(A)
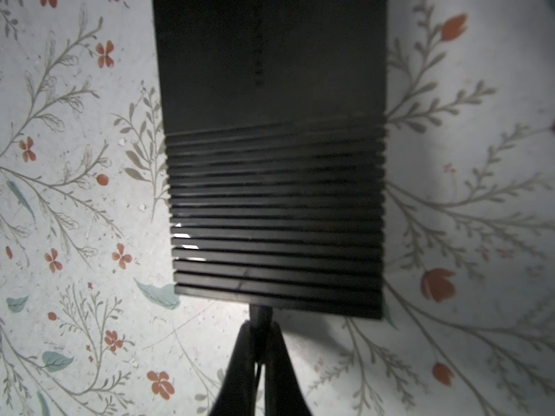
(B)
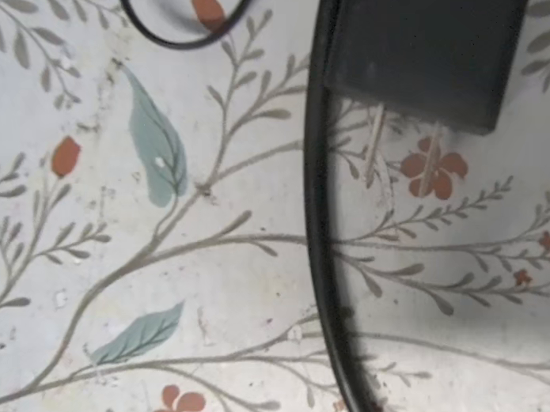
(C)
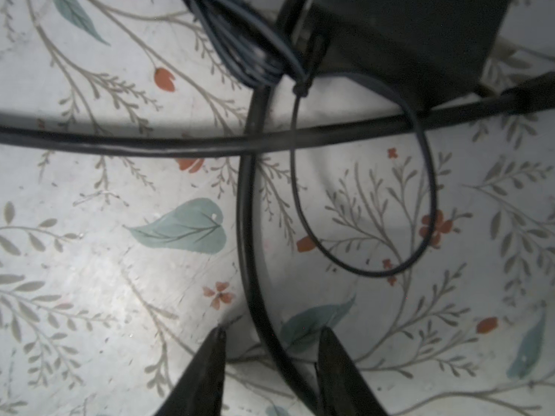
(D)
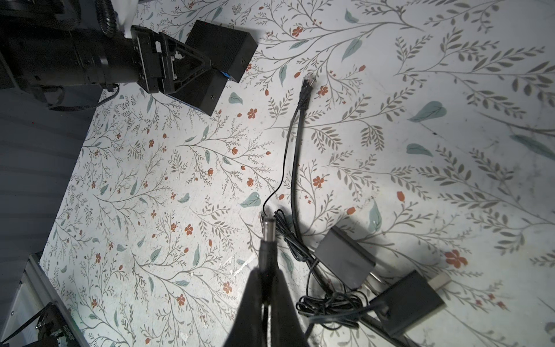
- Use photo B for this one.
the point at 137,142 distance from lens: 14.6 centimeters
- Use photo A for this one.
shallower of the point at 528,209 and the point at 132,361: the point at 528,209
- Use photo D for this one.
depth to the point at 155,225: 34.8 centimeters
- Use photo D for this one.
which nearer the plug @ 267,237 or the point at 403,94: the plug @ 267,237
